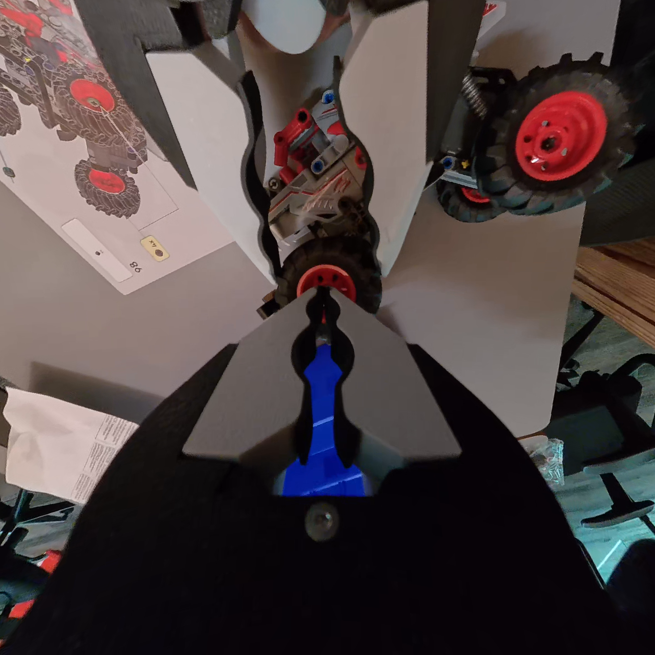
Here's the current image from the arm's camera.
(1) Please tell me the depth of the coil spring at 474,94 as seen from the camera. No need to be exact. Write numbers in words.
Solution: One hundred thirty-six millimetres
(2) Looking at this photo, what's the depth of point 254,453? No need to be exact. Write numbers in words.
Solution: Sixty-five millimetres
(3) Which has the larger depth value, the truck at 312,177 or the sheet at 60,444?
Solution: The sheet
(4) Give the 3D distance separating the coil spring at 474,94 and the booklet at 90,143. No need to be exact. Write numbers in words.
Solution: Two hundred twenty-eight millimetres
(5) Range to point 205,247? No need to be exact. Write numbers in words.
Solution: Two hundred thirty-seven millimetres
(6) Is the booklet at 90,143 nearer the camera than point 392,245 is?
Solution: No
